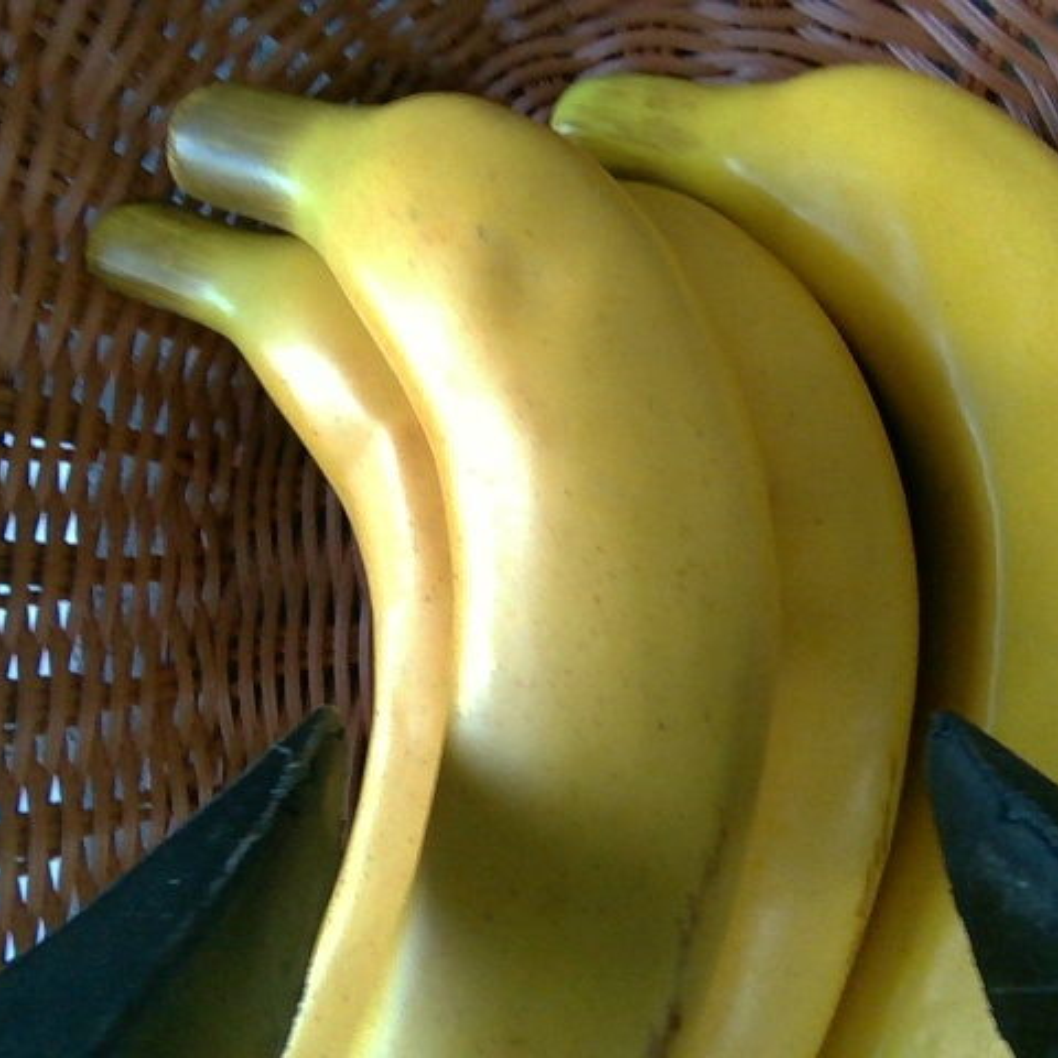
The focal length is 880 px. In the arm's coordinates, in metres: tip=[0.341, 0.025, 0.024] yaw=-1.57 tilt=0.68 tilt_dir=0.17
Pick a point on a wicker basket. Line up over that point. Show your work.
Wicker basket: at (111, 583)
Where the gripper would land: (633, 736)
Gap right in the image ≈ -0.097 m
Gap up in the image ≈ 0.021 m
Image right, in the arm's axes = (cos(yaw), sin(yaw)) = (cos(-1.57), sin(-1.57)) = (0.001, -1.000)
Image up, in the arm's axes = (-sin(yaw), cos(yaw)) = (1.000, 0.001)
Move = gap right · image right + gap up · image up = -0.097 · (0.001, -1.000) + 0.021 · (1.000, 0.001) = (0.021, 0.097) m
Target = tip + move = (0.341, 0.025) + (0.021, 0.097) = (0.362, 0.122) m
Distance to move = √(0.021² + 0.097²) = 0.099 m
Lined up to begin with (within 0.02 m)? 0.099 ≥ 0.02, so no
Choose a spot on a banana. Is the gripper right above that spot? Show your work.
Banana: at (997, 309)
Where the gripper would land: (633, 736)
Gap right in the image ≈ 0.047 m
Gap up in the image ≈ 0.054 m
Image right, in the arm's axes = (cos(yaw), sin(yaw)) = (cos(-1.57), sin(-1.57)) = (0.001, -1.000)
Image up, in the arm's axes = (-sin(yaw), cos(yaw)) = (1.000, 0.001)
Move = gap right · image right + gap up · image up = 0.047 · (0.001, -1.000) + 0.054 · (1.000, 0.001) = (0.054, -0.047) m
Target = tip + move = (0.341, 0.025) + (0.054, -0.047) = (0.395, -0.022) m
Distance to move = √(0.054² + (-0.047)²) = 0.072 m
Lined up (within 0.02 m)? 0.072 ≥ 0.02, so no
